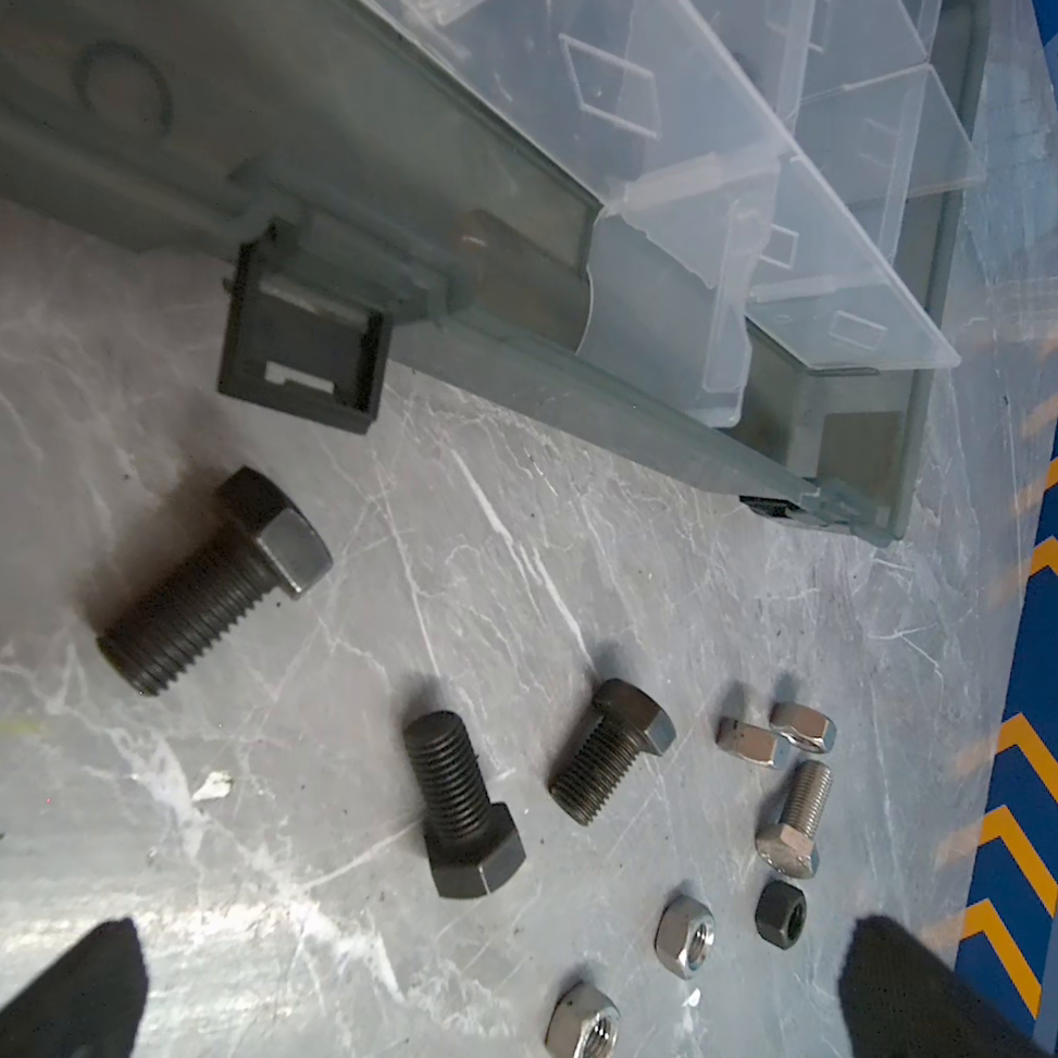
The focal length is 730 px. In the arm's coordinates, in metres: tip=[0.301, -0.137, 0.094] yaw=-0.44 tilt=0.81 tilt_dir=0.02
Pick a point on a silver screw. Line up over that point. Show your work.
Silver screw: pixel (796, 820)
Going straight down, the gripper lands at: (216, 764)
Offset right in the picture ≈ 0.257 m
Offset up in the picture ≈ -0.098 m
Picture right, in the arm's axes = (cos(yaw), sin(yaw)) = (cos(-0.44), sin(-0.44)) = (0.905, -0.426)
Picture up, in the arm's axes = (-sin(yaw), cos(yaw)) = (0.426, 0.905)
Move = offset right * picture right + offset up * picture up = 0.257 * (0.905, -0.426) + (-0.098) * (0.426, 0.905) = (0.191, -0.198) m
Goal = tip + move = (0.301, -0.137) + (0.191, -0.198) = (0.492, -0.335) m
Distance to move = sqrt(0.191^2 + (-0.198)^2) = 0.275 m
Already lined up (within 0.02 m)? 0.275 >= 0.02, so no
